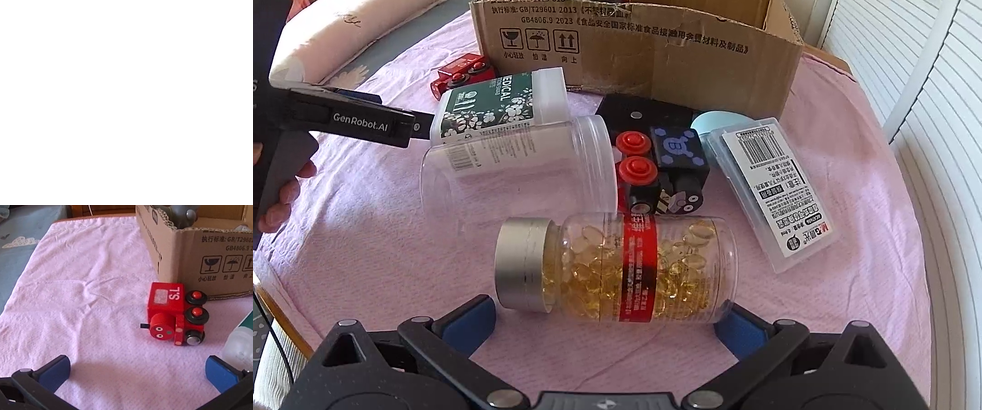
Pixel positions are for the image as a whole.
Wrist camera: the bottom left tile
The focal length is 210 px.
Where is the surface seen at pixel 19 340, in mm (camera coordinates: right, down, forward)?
(-99, 30, 171)

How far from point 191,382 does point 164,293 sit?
75mm

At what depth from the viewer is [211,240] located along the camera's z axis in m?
0.15

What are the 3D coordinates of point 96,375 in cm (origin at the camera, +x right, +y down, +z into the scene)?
(-2.3, 5.0, 14.6)

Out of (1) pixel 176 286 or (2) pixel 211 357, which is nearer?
(2) pixel 211 357

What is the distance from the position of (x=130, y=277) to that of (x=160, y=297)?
7.3 centimetres

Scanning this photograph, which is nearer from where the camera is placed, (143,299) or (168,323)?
(168,323)

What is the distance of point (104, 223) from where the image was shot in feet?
1.19

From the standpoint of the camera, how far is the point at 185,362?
0.496 feet

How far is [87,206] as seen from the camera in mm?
806

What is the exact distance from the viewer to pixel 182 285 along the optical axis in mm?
175

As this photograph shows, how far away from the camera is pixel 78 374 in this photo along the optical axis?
14.7 cm

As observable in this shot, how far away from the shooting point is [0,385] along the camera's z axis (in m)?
0.08

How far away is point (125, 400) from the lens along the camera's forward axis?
13.1 centimetres

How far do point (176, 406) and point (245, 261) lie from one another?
0.15 metres

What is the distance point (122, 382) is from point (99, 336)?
4.8 cm

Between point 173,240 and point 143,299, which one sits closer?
point 173,240
